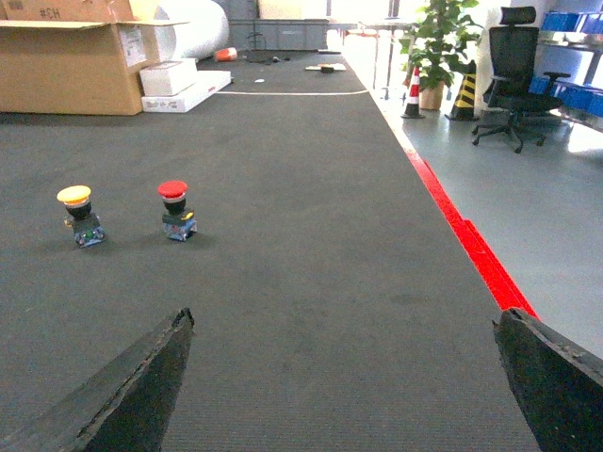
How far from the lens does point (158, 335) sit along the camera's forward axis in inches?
3.37

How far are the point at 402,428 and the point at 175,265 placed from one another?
32.9 cm

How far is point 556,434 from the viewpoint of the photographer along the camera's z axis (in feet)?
0.27

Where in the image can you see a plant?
(433, 42)

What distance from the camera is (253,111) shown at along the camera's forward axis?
1.20m

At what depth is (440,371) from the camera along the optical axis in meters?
0.35

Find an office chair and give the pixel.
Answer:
(514, 75)

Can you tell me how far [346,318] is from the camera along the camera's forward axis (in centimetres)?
40.8

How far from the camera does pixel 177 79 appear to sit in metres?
1.20

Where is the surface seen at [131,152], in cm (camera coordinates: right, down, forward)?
(-41.0, -19.0, 87.7)

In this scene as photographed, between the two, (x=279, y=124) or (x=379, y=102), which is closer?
(x=279, y=124)

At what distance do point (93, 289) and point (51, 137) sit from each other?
717 millimetres

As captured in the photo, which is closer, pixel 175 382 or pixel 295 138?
pixel 175 382

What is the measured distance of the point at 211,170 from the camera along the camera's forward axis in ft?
2.56

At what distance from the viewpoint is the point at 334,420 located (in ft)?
1.01

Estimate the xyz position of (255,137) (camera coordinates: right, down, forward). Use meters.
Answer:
(-0.134, -0.246, 0.971)

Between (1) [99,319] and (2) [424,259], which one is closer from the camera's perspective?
(1) [99,319]

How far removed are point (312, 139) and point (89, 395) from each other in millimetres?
932

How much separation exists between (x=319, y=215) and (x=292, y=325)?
0.25 meters
